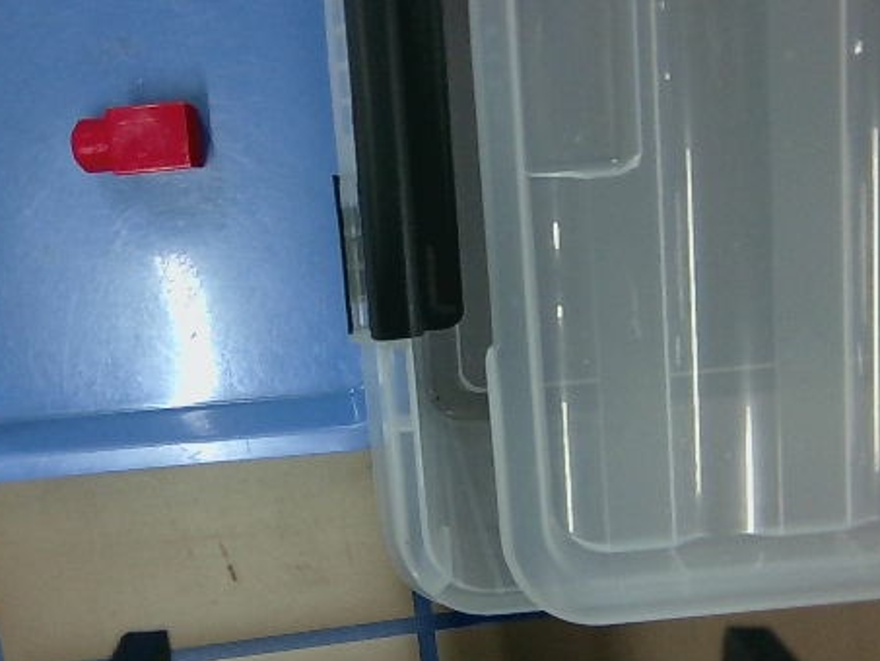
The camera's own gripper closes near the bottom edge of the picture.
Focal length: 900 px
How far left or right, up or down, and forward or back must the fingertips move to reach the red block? Along the gripper's own axes, the red block is offset from the fingertips by 0.127m left, 0.112m up and 0.281m forward.
